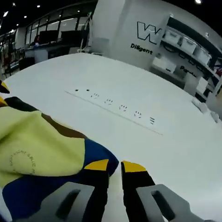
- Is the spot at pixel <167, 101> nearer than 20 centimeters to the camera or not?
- nope
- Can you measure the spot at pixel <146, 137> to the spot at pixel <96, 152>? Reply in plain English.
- Straight-line distance, the spot at pixel <146, 137> to the spot at pixel <96, 152>: 12.3 centimeters.
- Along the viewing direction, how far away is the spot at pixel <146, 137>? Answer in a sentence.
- The distance between the lens and the spot at pixel <146, 137> is 19.6 centimeters.
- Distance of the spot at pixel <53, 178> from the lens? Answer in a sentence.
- The spot at pixel <53, 178> sits 8.5 centimeters from the camera.
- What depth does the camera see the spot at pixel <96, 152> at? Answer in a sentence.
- From where the picture was taken, the spot at pixel <96, 152> is about 11.7 centimeters away.
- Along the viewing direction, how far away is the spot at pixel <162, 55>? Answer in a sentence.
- The distance from the camera to the spot at pixel <162, 55> is 152.5 centimeters.
